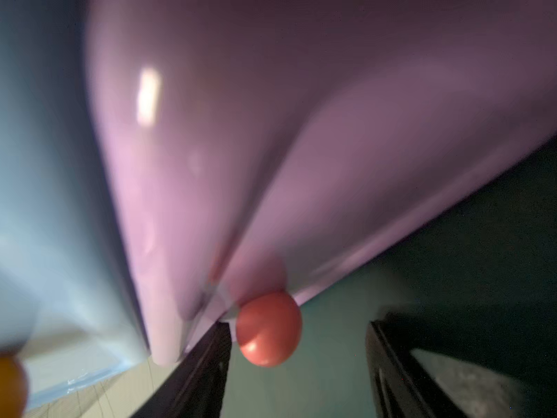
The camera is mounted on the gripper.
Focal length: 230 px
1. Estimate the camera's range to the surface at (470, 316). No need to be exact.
Approx. 7 centimetres.
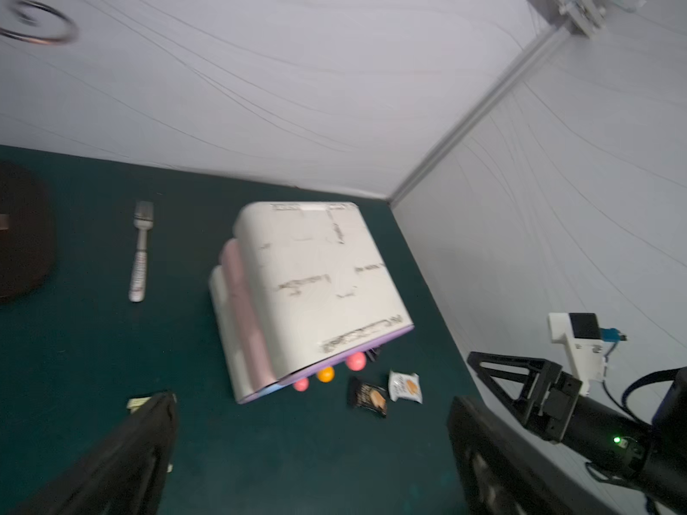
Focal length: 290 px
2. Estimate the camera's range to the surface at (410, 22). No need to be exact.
Approx. 52 centimetres.
